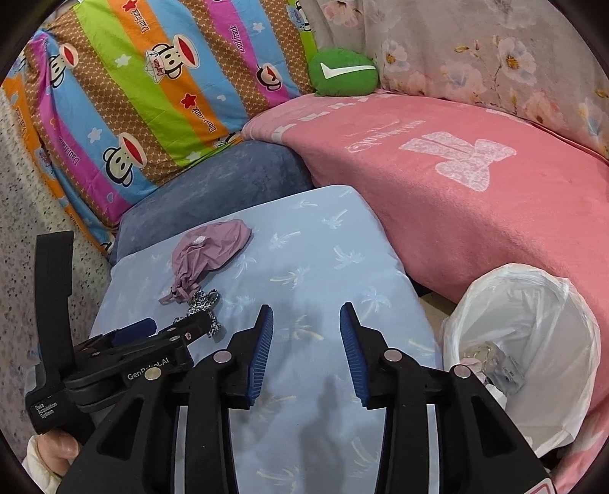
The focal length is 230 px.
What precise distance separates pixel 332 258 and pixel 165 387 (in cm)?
29.2

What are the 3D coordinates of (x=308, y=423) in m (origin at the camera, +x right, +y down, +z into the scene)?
(0.003, 0.167, 0.192)

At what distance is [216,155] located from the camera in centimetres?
94.0

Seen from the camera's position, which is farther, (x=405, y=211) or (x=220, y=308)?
(x=405, y=211)

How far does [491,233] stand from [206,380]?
37.7 cm

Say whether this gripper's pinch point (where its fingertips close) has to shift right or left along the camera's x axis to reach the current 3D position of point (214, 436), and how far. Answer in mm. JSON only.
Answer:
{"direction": "left", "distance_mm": 26}

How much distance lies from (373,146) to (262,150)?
0.463m

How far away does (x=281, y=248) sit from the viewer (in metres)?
0.379

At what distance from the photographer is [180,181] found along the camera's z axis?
0.846 m

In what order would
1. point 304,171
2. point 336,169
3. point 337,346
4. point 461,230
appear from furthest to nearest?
point 304,171 → point 336,169 → point 461,230 → point 337,346

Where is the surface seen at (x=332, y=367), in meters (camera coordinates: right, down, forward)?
(0.028, 0.119, 0.230)

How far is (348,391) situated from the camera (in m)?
0.207

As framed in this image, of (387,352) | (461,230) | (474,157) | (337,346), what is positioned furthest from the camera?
(474,157)

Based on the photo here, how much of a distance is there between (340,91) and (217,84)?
585mm

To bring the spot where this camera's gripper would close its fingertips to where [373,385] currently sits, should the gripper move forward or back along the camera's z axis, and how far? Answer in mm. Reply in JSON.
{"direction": "back", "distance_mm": 59}

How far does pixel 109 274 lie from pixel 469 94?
1657 millimetres

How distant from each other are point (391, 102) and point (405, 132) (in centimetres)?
37.8

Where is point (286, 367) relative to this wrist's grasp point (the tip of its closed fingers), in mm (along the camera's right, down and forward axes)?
(-23, 88, 112)

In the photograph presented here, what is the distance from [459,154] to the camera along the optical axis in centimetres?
37.8

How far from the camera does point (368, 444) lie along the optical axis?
163 mm

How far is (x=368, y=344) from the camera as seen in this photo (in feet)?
0.294

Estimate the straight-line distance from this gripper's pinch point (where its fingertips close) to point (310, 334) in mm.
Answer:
146

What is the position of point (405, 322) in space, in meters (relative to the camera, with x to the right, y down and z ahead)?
(0.113, 0.075, 0.243)

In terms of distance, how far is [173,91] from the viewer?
65.0cm

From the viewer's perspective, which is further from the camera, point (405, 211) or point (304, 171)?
point (304, 171)

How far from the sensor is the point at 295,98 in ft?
3.240
